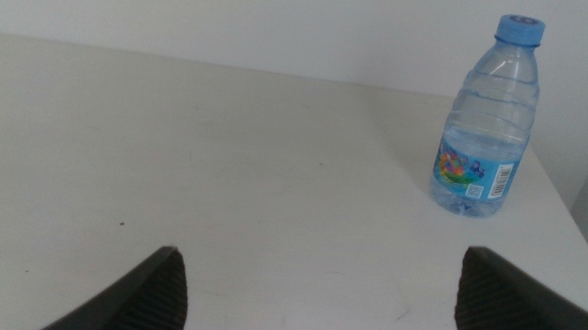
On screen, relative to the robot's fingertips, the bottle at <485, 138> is higher.
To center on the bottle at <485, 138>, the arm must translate right.
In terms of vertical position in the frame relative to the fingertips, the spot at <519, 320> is further down.
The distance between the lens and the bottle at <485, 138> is 362 mm.
